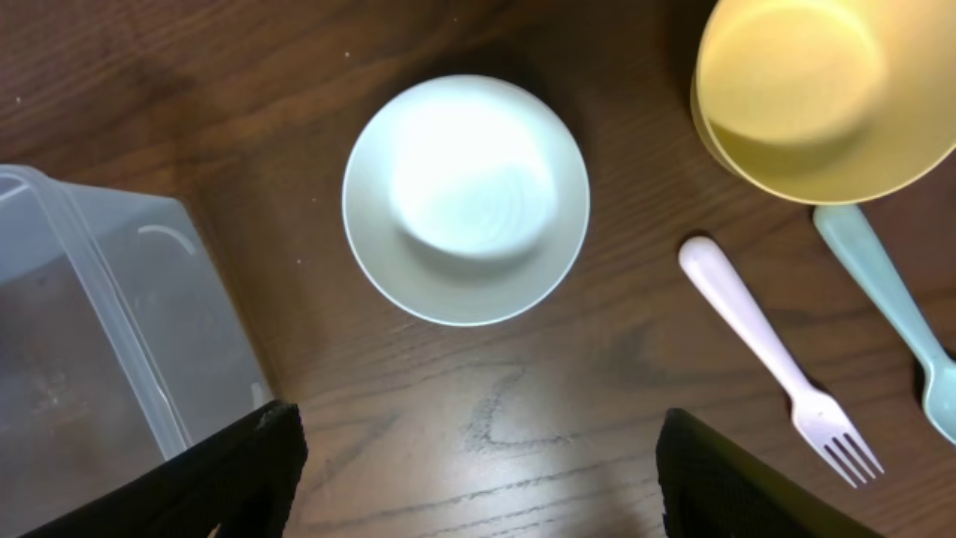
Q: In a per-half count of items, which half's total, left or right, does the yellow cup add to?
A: right
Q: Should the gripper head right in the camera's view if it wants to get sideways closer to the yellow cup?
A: yes
